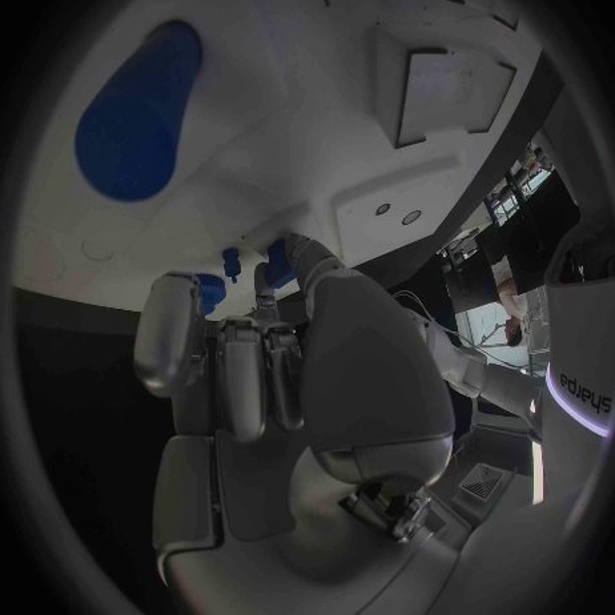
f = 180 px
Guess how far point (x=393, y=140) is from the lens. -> Roughly 6.2 centimeters.
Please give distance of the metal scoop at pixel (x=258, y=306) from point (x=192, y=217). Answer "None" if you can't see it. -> None
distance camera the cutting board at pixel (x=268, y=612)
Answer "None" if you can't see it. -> None
